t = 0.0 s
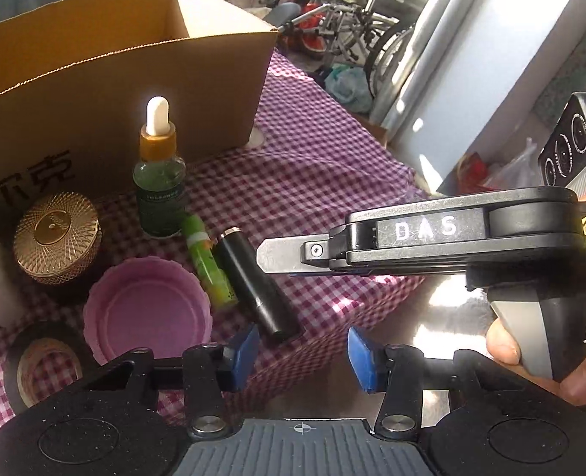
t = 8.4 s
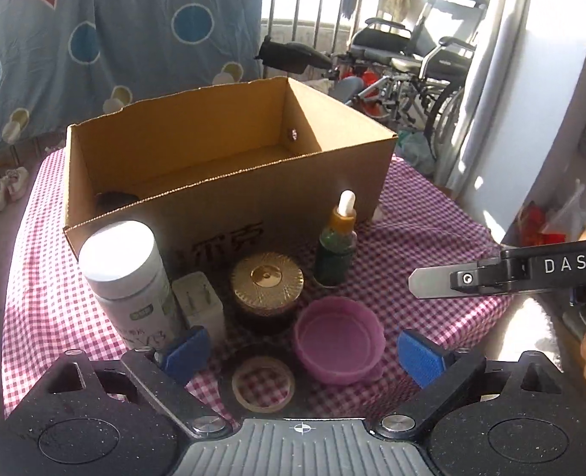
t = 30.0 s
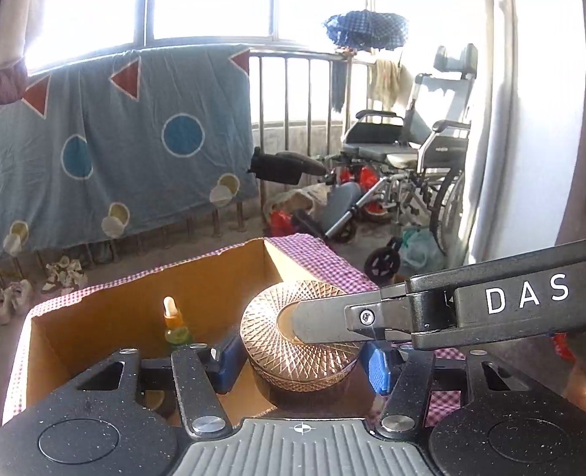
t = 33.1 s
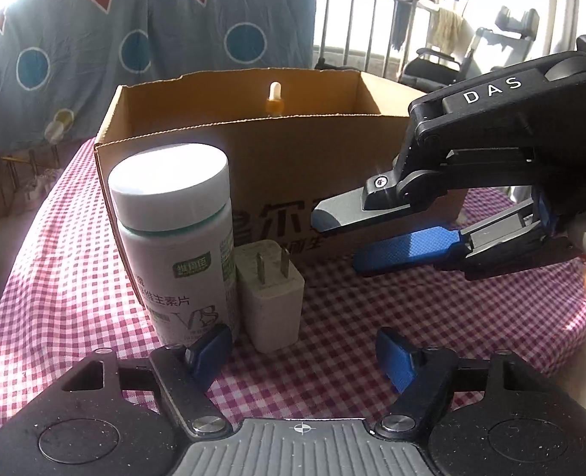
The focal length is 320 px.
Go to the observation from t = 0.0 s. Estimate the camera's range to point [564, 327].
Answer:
About 9.1 centimetres
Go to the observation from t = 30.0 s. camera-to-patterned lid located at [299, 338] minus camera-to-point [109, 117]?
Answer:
About -104.6 centimetres
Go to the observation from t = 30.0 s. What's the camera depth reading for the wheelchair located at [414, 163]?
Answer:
About 112.4 centimetres
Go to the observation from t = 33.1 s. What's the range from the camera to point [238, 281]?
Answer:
About 15.6 centimetres
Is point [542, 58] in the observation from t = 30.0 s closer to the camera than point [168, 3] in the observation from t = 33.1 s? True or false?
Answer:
True
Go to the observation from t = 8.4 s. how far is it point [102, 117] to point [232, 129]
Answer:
About 17.6 centimetres
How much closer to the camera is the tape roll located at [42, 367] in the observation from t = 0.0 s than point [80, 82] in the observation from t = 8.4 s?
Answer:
96.3 centimetres
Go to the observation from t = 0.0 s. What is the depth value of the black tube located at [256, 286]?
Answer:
About 17.7 centimetres
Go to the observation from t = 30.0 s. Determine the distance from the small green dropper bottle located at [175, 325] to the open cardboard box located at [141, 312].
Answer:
About 5.1 centimetres
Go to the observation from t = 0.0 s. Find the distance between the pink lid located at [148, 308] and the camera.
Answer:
About 16.2 centimetres
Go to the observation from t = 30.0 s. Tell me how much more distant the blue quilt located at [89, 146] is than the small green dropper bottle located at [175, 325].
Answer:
About 86.0 centimetres
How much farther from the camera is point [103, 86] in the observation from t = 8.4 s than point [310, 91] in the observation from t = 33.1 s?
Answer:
80.3 centimetres
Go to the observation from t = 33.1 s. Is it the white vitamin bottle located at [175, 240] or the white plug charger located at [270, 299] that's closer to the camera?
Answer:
The white vitamin bottle
